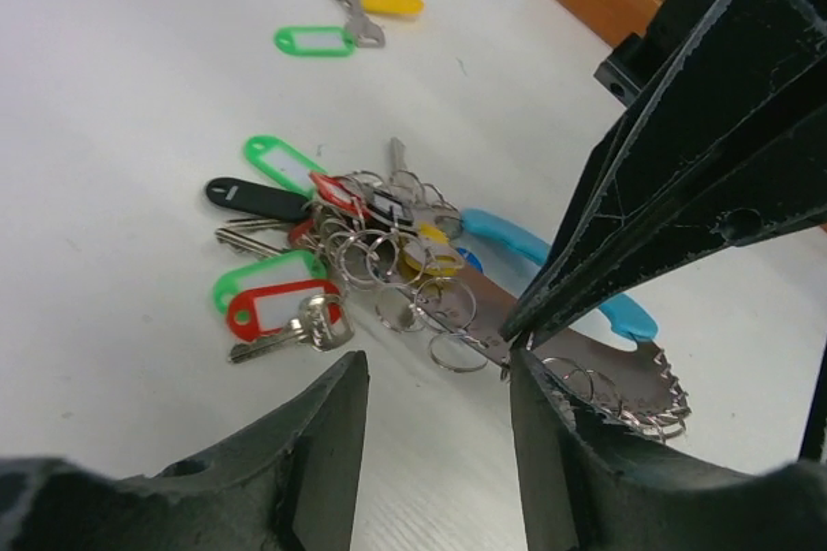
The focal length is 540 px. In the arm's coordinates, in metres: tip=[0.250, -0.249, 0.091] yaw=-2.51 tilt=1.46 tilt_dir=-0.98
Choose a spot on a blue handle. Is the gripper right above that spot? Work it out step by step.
Blue handle: at (633, 323)
Going straight down, the gripper lands at: (374, 444)
Error right in the image: about 0.110 m
Error up in the image: about 0.056 m
Image right, in the arm's axes = (cos(yaw), sin(yaw)) = (cos(-2.51), sin(-2.51)) = (-0.807, -0.590)
Image up, in the arm's axes = (-sin(yaw), cos(yaw)) = (0.590, -0.807)
Move = error right * image right + error up * image up = 0.110 * (-0.807, -0.590) + 0.056 * (0.590, -0.807) = (-0.056, -0.110) m
New position = tip + move = (0.250, -0.249) + (-0.056, -0.110) = (0.194, -0.359) m
Distance to move = sqrt((-0.056)^2 + (-0.110)^2) = 0.123 m
Lined up (within 0.02 m)? 0.123 >= 0.02, so no
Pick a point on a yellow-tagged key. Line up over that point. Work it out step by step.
Yellow-tagged key: at (375, 2)
Going straight down, the gripper lands at: (374, 444)
Error right in the image: about -0.022 m
Error up in the image: about 0.290 m
Image right, in the arm's axes = (cos(yaw), sin(yaw)) = (cos(-2.51), sin(-2.51)) = (-0.807, -0.590)
Image up, in the arm's axes = (-sin(yaw), cos(yaw)) = (0.590, -0.807)
Move = error right * image right + error up * image up = -0.022 * (-0.807, -0.590) + 0.290 * (0.590, -0.807) = (0.189, -0.221) m
New position = tip + move = (0.250, -0.249) + (0.189, -0.221) = (0.439, -0.470) m
Distance to move = sqrt(0.189^2 + (-0.221)^2) = 0.291 m
Already lined up (within 0.02 m)? 0.291 >= 0.02, so no
